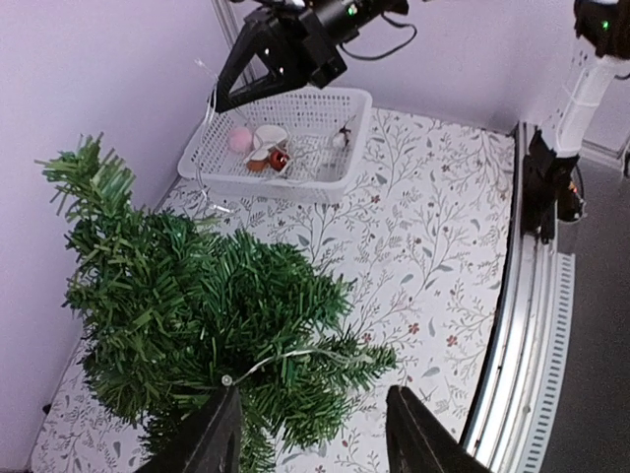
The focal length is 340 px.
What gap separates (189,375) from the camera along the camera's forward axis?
0.182 m

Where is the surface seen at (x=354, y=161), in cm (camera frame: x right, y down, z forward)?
(7.0, -11.7, 54.1)

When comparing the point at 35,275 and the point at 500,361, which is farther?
the point at 35,275

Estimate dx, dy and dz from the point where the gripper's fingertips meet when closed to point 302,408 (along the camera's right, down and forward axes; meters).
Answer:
(-0.007, 0.074, 0.124)

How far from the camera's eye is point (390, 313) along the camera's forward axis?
0.503 metres

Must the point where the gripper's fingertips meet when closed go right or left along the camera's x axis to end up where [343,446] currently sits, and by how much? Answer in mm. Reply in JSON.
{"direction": "right", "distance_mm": 44}

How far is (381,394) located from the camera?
441 millimetres

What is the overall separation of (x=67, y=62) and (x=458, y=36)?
2.453ft

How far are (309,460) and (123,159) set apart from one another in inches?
25.54

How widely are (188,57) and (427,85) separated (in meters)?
0.565

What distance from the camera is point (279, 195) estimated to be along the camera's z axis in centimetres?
62.6

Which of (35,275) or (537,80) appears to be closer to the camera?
(35,275)

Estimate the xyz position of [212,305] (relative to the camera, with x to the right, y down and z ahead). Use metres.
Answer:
(-0.075, 0.055, 0.241)

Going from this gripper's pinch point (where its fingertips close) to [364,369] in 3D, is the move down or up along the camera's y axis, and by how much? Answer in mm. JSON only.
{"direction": "down", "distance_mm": 83}

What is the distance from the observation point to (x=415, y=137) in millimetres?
685

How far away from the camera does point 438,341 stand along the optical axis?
46.5 centimetres

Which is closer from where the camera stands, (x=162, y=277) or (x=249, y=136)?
(x=162, y=277)

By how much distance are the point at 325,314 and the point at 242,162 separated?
1.879 feet

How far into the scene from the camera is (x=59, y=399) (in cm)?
50.1

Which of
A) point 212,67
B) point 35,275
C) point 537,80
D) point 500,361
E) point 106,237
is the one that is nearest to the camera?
point 106,237

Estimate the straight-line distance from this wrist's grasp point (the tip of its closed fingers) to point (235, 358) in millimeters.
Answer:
113

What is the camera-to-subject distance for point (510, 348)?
17.06 inches

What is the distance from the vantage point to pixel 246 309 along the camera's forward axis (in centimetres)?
24.9

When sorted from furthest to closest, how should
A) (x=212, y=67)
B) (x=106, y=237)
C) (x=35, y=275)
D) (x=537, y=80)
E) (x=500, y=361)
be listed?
(x=212, y=67), (x=537, y=80), (x=35, y=275), (x=500, y=361), (x=106, y=237)

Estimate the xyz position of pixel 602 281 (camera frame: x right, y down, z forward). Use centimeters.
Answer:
(52.3, 8.8, 44.2)

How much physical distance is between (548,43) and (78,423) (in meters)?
1.191

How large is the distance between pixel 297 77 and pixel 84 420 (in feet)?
2.254
